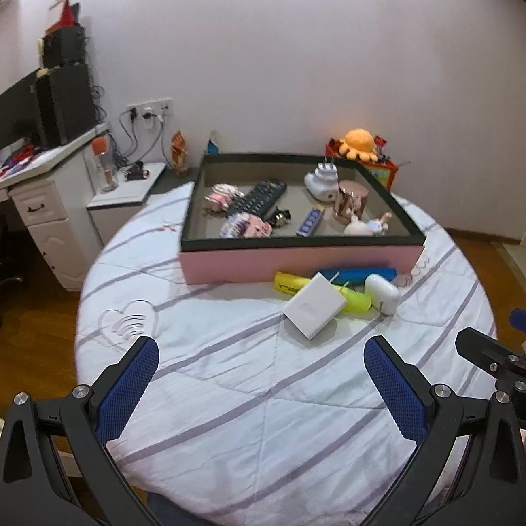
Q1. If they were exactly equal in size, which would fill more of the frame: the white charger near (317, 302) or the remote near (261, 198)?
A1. the white charger

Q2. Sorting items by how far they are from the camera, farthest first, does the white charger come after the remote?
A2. yes

